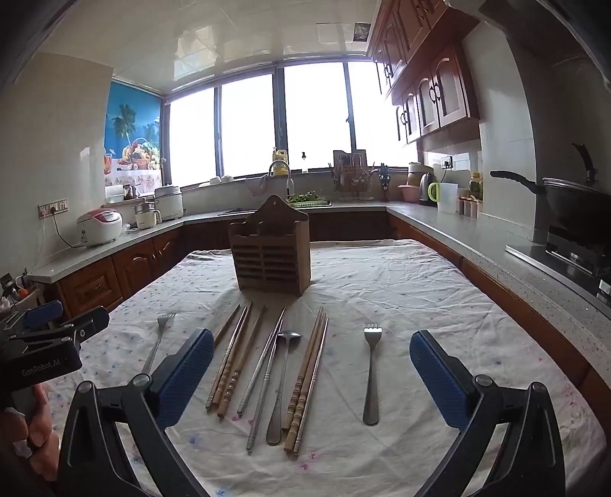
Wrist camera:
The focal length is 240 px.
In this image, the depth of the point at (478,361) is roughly 9 inches.
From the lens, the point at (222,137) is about 81 inches away.
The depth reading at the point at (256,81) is 72 inches.
